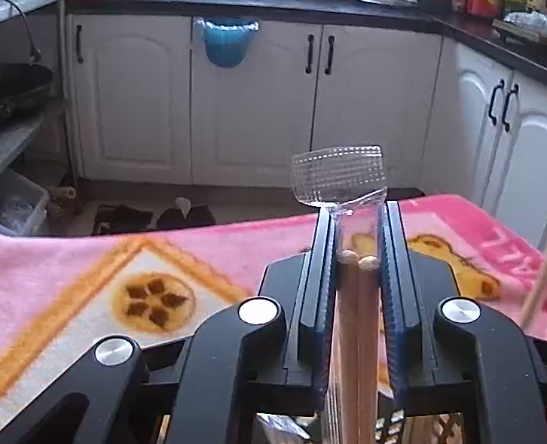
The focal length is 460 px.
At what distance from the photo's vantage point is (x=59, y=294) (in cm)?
47.7

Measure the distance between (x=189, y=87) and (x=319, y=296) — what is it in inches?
56.78

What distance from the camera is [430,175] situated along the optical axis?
61.54 inches

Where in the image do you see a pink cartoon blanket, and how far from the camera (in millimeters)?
(35, 313), 448 millimeters

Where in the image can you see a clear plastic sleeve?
[356,358]

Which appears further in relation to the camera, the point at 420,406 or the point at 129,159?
the point at 129,159

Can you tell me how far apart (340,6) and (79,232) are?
1149 millimetres

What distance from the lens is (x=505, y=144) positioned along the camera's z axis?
3.535ft

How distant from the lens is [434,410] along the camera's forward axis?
0.072m

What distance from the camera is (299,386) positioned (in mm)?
77

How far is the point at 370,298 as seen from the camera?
106 mm

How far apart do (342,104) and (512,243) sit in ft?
3.276

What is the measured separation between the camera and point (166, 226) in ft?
5.073

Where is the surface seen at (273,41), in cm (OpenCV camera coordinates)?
(-0.7, -55.6, 136.2)

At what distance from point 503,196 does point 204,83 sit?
0.962 meters

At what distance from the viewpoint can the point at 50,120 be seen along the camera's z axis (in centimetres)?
129.9

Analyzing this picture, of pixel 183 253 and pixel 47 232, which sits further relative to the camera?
pixel 47 232

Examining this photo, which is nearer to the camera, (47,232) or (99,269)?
(99,269)

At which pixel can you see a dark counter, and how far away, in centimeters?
(494, 43), 106.3 centimeters

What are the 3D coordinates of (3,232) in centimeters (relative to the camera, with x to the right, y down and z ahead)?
(-65.0, 6.1, 98.6)
